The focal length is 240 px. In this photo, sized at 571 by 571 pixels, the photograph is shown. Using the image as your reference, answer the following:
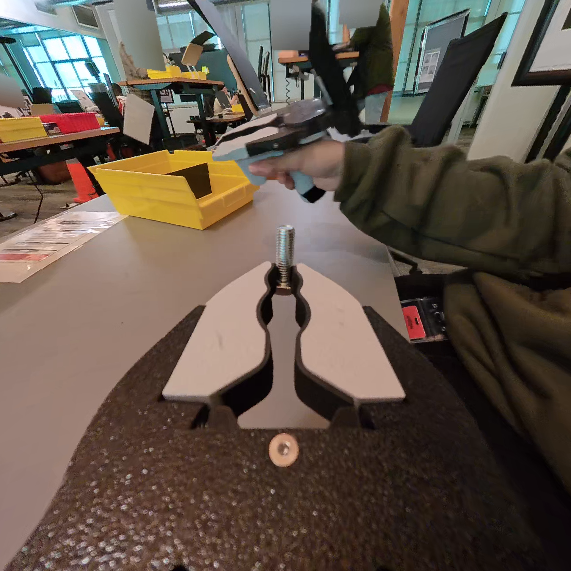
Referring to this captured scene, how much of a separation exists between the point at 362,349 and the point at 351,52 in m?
3.040

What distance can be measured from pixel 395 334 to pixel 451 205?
0.256m

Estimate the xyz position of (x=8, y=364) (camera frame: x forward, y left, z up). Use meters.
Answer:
(0.243, 0.281, -0.080)

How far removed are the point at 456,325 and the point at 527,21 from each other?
4.249 meters

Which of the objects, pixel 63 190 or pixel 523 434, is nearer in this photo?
pixel 523 434

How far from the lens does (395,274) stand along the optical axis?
380 millimetres

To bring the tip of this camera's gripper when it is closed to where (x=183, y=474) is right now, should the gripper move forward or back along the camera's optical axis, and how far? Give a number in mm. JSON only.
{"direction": "back", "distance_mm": 98}

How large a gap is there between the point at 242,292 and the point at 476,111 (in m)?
7.253

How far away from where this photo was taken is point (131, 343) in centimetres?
25.6

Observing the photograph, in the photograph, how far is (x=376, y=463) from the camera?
4.7cm

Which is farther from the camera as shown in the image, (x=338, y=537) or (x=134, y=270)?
(x=134, y=270)

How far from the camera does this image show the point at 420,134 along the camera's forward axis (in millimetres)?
1086

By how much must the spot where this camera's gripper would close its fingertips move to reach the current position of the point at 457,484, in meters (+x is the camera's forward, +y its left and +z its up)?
(-0.098, -0.032, -0.048)

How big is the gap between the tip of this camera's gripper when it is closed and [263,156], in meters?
0.216

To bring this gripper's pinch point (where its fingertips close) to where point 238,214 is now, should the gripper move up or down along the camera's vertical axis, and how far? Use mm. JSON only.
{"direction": "up", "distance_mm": 146}

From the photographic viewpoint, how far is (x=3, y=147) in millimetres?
1260

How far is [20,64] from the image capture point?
15.902 feet

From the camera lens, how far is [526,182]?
0.805ft

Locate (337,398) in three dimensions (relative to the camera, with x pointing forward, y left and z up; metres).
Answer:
(0.065, -0.014, -0.031)

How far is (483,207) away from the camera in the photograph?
0.842 ft

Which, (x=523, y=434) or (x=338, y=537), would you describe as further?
(x=523, y=434)

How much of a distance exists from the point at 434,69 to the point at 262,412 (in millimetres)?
2059

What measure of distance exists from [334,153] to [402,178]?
8.3 cm

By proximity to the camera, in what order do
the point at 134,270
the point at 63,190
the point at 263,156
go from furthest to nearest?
the point at 63,190 → the point at 134,270 → the point at 263,156

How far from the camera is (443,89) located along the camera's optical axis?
0.988 meters

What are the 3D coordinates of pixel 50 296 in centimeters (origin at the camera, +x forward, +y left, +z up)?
(32.8, 32.2, -1.6)

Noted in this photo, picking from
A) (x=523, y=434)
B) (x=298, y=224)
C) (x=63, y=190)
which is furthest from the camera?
(x=63, y=190)
